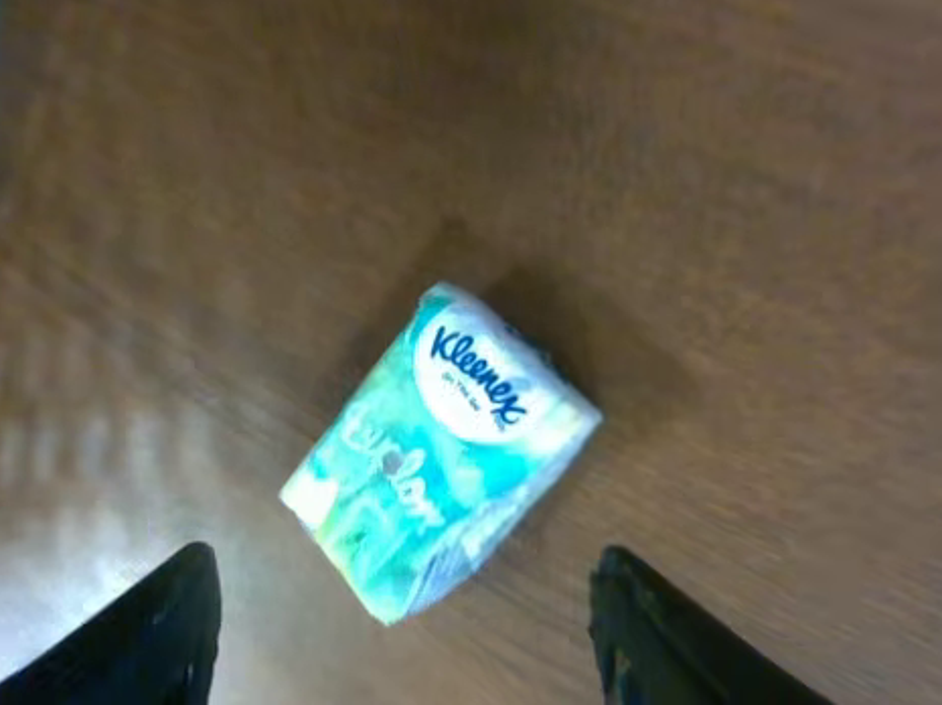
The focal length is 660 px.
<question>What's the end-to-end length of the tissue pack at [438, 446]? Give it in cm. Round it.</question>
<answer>7cm.</answer>
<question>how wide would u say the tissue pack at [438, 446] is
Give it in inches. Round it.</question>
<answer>2in.</answer>
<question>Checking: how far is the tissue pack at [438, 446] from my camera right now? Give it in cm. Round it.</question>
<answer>16cm.</answer>
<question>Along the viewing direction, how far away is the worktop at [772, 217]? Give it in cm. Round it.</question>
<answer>16cm.</answer>
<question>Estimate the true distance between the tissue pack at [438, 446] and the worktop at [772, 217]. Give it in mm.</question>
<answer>97mm.</answer>
